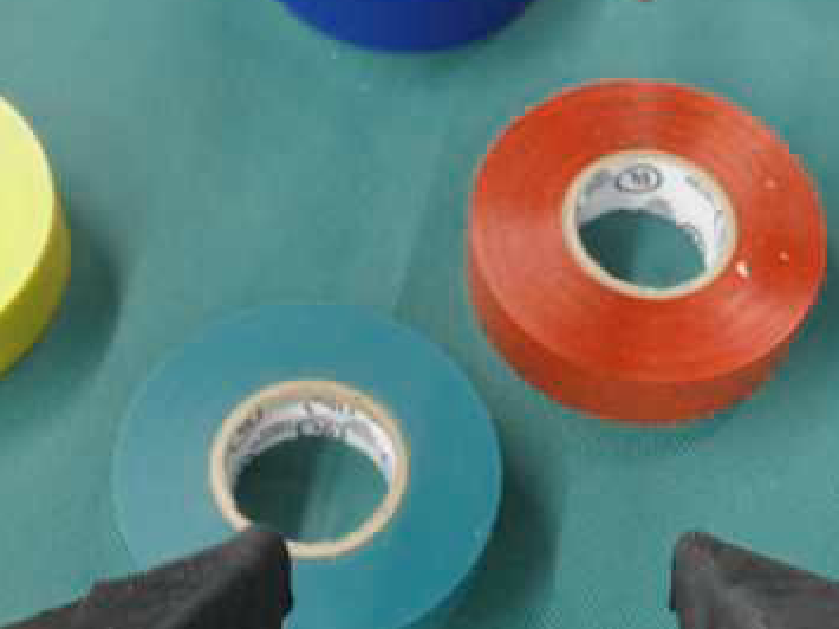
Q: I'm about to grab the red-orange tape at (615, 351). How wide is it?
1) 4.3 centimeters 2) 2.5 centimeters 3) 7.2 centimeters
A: 3
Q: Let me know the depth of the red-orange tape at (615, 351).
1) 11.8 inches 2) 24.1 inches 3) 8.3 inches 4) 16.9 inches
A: 1
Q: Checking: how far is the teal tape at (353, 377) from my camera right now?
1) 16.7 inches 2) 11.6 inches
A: 2
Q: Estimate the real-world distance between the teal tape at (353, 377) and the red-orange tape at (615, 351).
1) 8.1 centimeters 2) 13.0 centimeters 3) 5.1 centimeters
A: 3
